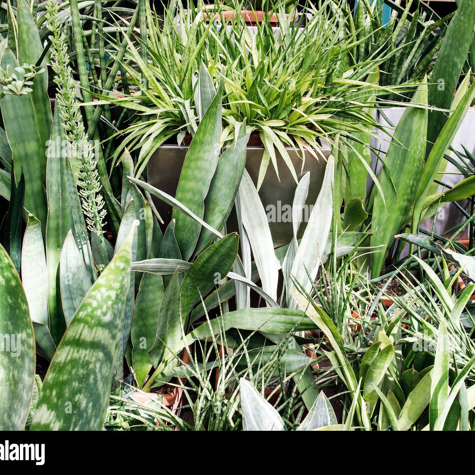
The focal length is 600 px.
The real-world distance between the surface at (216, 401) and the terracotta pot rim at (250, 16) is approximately 96.1 centimetres.
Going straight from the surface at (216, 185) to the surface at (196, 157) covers 5.1 centimetres.
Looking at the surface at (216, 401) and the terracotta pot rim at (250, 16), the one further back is the terracotta pot rim at (250, 16).
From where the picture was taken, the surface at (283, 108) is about 91.0 centimetres away.
